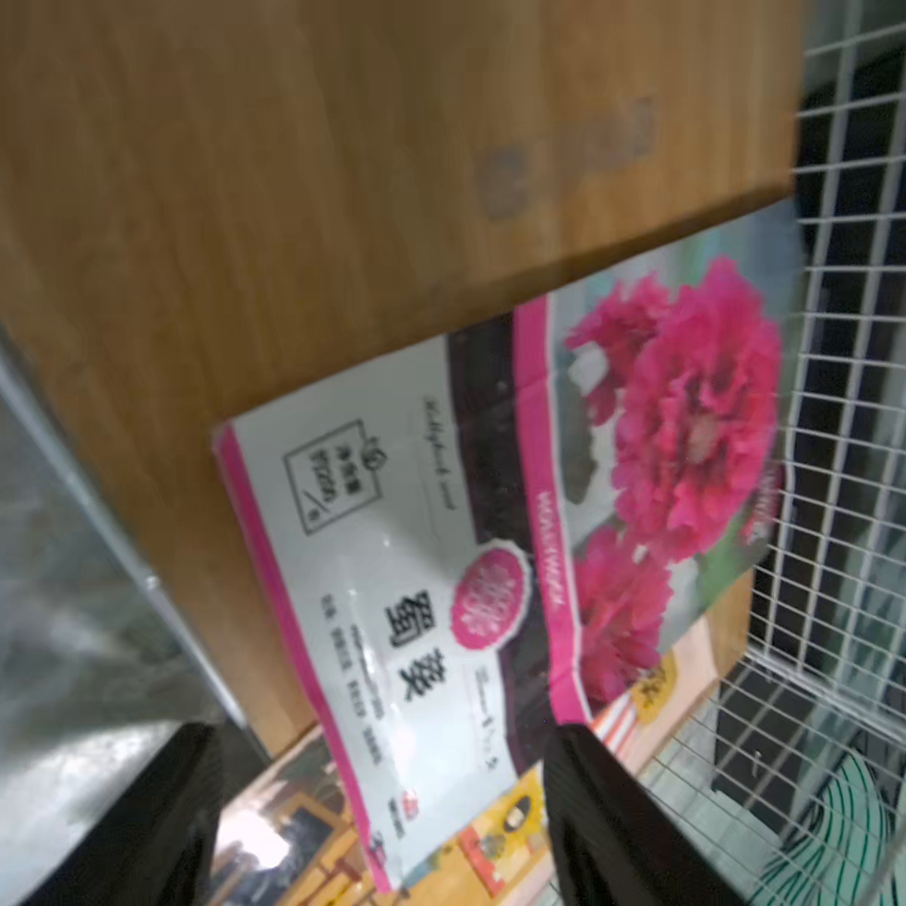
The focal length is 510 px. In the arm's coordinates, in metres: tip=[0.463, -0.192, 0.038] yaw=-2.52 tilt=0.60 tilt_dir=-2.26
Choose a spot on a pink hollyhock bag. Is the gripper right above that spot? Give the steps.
Pink hollyhock bag: pixel (506, 501)
Going straight down, the gripper lands at: (331, 673)
Gap right in the image: about 0.045 m
Gap up in the image: about 0.030 m
Image right, in the arm's axes = (cos(yaw), sin(yaw)) = (cos(-2.52), sin(-2.52)) = (-0.813, -0.582)
Image up, in the arm's axes = (-sin(yaw), cos(yaw)) = (0.582, -0.813)
Move = gap right * image right + gap up * image up = 0.045 * (-0.813, -0.582) + 0.030 * (0.582, -0.813) = (-0.019, -0.051) m
Goal = tip + move = (0.463, -0.192) + (-0.019, -0.051) = (0.444, -0.243) m
Distance to move = sqrt((-0.019)^2 + (-0.051)^2) = 0.054 m
Lined up (within 0.02 m)? 0.054 >= 0.02, so no
